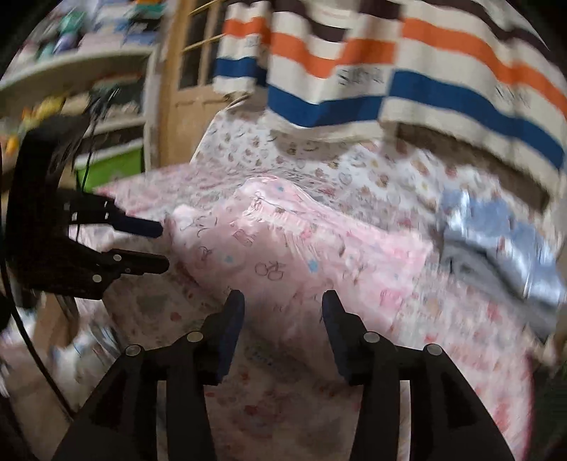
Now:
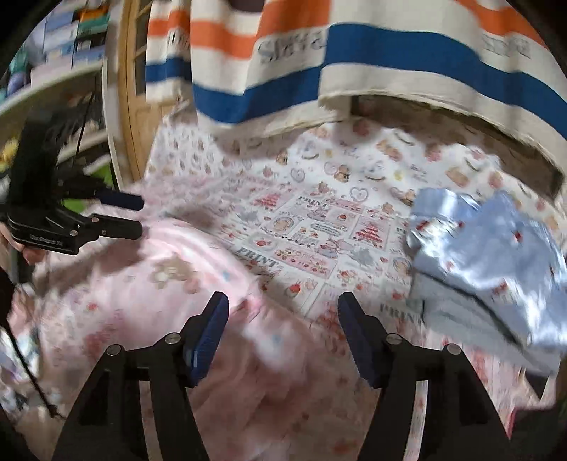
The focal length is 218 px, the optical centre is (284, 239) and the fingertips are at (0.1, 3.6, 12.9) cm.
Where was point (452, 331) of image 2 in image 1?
[472, 281]
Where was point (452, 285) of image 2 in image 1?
[470, 246]
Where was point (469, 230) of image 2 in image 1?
[479, 215]
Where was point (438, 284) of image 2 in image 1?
[461, 248]
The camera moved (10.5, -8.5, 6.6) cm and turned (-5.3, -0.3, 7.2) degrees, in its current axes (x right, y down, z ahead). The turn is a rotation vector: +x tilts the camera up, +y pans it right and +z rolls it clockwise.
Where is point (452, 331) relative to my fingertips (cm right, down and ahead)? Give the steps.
Match in image 1: (472, 281)
Lens distortion: too large to triangulate
Depth ≈ 15.7 cm
Right of the camera ≈ 17.1 cm
Down from the camera ≈ 9.4 cm
Offset = (right, down, depth) - fingertips = (17.1, 9.4, 15.7) - (0.1, 3.6, 12.9) = (17.0, 5.8, 2.8) cm
Between the fingers? no
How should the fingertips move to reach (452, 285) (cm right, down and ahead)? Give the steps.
Match in image 1: (470, 246)
Lens distortion: too large to triangulate
Depth ≈ 14.9 cm
Right of the camera ≈ 15.1 cm
Down from the camera ≈ 4.1 cm
Offset = (right, down, depth) - fingertips = (15.1, 4.1, 14.9) - (0.1, 3.6, 12.9) = (15.0, 0.5, 2.0) cm
Between the fingers? no
